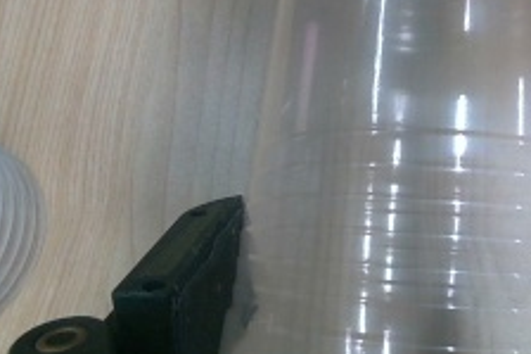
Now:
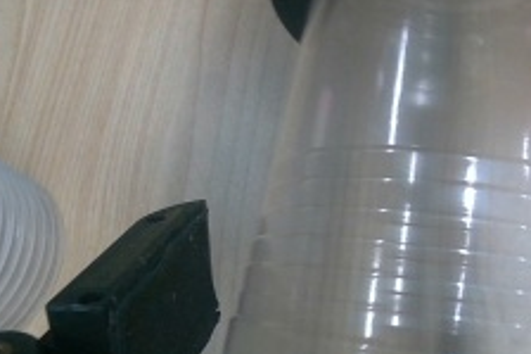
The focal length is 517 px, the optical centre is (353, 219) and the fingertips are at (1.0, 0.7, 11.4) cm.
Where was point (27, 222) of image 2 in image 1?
[4, 195]
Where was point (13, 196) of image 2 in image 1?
out of view
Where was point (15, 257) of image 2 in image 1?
out of view
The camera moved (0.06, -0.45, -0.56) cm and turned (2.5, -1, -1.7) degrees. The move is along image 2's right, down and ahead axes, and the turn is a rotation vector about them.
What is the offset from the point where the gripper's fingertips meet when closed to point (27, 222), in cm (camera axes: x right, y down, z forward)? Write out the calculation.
In image 1: (4, 195)
Lens distortion: small
Corrected for the turn = (4, 195) rotated by (-2.5, 1, 1.7) degrees = (18, 208)
Shift in y = 208 - 222 = -14 px
Pixels from centre = 208 - 219 = -11 px
Depth = (focal length · move down - pixels from centre · move ahead) / shift = (517 · (-0.45) - (-11) · (-0.56)) / (-14) = (-232.65 - 6.16) / (-14) = -238.81 / (-14) = 17.1 cm
Right of the camera = (x - centre x) · depth / focal length = (27 - 353) · 17.1 / 517 = -10.8 cm
Down from the camera = (y - centre y) · depth / focal length = (222 - 219) · 17.1 / 517 = 0.1 cm
Offset = (right, down, depth) - fingertips = (-10.8, 0.1, 17.1) - (1.0, 0.7, 11.4) = (-11.8, -0.6, 5.7) cm
Between the fingers? no
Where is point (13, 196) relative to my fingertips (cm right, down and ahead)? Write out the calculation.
In image 1: out of view, so can't triangulate
Estimated depth ≈ 16.6 cm
Right of the camera ≈ -11.1 cm
Down from the camera ≈ -0.8 cm
Offset = (right, down, depth) - fingertips = (-11.1, -0.8, 16.6) - (1.0, 0.7, 11.4) = (-12.1, -1.5, 5.2) cm
Between the fingers? no
